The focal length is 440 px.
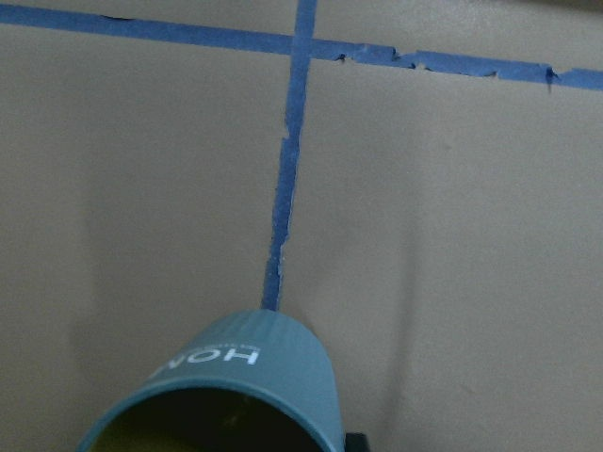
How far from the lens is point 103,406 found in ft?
0.74

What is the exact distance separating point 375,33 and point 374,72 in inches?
0.76

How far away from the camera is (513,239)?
0.728 ft

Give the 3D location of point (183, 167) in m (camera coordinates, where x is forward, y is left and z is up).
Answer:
(0.223, 0.061, 0.029)

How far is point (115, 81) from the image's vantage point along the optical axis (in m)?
0.22

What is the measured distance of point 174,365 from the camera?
13.8 cm

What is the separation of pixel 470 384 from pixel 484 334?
0.03 meters

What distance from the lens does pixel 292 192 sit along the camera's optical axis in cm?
22.2

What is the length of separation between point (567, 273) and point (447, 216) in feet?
0.22

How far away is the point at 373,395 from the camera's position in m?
0.23

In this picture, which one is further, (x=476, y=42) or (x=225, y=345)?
(x=476, y=42)

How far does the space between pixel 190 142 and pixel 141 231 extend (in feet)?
0.17

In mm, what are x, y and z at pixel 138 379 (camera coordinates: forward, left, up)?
(225, 85, -80)

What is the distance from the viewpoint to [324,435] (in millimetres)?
116

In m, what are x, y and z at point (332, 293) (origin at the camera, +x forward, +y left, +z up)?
(0.223, -0.015, -0.035)

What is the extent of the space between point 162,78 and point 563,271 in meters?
0.23

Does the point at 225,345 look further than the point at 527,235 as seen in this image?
No

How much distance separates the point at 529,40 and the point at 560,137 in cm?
5.1

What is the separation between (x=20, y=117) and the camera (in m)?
0.22

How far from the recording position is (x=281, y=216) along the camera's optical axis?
223 mm
